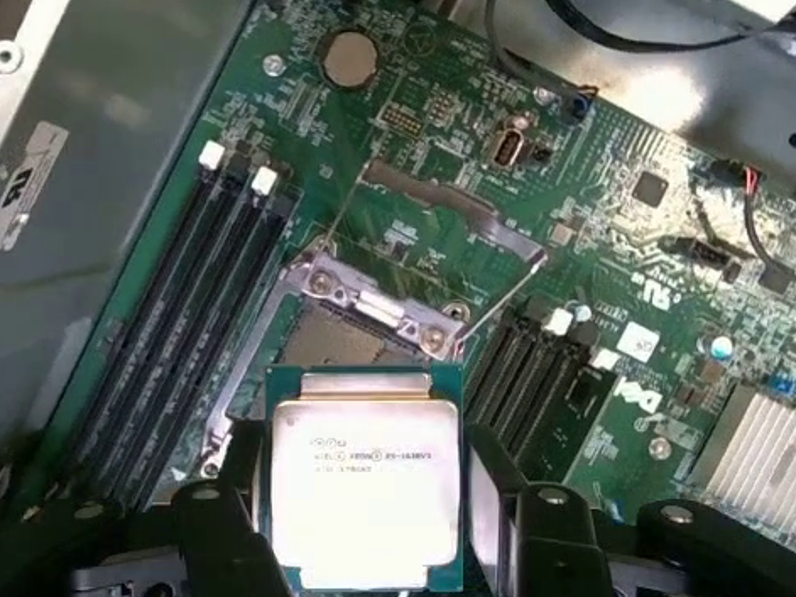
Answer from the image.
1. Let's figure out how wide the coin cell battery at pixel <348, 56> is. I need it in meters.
Probably around 0.019 m.
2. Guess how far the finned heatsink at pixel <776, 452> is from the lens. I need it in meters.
0.241 m from the camera.
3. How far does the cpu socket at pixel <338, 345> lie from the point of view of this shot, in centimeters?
Depth: 24.5 cm.
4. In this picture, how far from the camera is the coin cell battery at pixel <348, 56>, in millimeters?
I'd say 243 mm.
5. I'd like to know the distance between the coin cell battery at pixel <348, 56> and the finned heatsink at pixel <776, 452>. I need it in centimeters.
Close to 21.4 cm.
